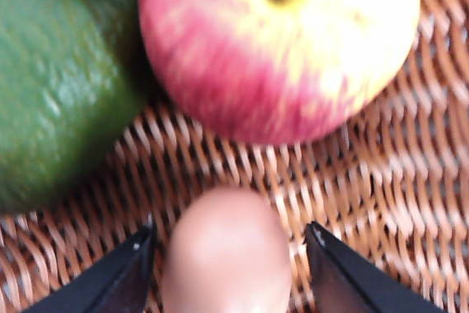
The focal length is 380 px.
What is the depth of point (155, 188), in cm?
14.8
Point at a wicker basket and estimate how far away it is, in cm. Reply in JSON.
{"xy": [390, 186], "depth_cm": 14.1}
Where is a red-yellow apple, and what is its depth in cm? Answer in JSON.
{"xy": [277, 32], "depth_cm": 7.7}
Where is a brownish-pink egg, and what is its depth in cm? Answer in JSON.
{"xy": [227, 269], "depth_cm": 11.1}
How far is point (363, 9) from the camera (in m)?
0.078
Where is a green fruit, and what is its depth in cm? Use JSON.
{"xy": [34, 87], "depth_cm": 9.3}
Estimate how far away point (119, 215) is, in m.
0.148
